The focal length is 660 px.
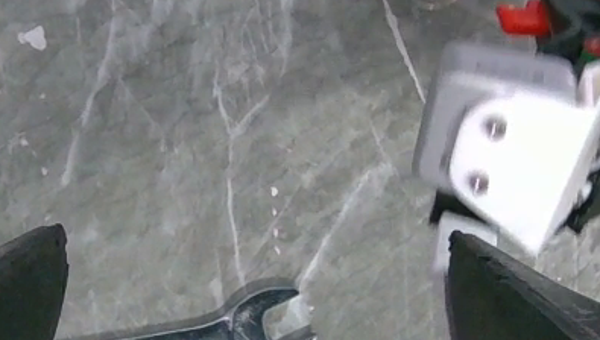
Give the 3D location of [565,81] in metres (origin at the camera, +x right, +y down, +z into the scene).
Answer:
(0.074, -0.025, 0.183)

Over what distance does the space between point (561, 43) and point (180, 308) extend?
207 mm

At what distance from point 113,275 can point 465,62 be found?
0.198m

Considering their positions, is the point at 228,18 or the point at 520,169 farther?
the point at 228,18

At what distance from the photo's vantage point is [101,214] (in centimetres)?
30.6

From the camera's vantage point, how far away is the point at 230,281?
0.326 m

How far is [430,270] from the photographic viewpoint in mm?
365

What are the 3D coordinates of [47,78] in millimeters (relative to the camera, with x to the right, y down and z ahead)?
(-117, -43, 301)

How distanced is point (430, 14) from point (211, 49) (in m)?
0.129

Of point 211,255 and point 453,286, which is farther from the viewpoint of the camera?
point 211,255

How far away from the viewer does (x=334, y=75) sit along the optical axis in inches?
13.81

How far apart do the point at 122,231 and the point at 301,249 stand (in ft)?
0.299

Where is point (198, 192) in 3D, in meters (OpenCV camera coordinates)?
(-0.050, 0.011, 0.323)

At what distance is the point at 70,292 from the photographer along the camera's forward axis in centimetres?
30.0

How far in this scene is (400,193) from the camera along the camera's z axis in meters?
0.361

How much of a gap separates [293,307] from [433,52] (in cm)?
16.2

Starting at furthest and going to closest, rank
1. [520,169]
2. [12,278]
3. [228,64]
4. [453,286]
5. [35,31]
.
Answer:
[228,64] > [35,31] > [520,169] > [453,286] > [12,278]

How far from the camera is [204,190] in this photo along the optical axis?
1.062ft

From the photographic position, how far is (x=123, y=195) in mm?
310

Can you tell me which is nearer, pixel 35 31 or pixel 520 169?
pixel 520 169

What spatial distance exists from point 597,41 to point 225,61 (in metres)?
0.180

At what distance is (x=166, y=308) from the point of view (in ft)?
1.032

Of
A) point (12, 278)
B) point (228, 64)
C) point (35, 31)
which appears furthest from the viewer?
point (228, 64)
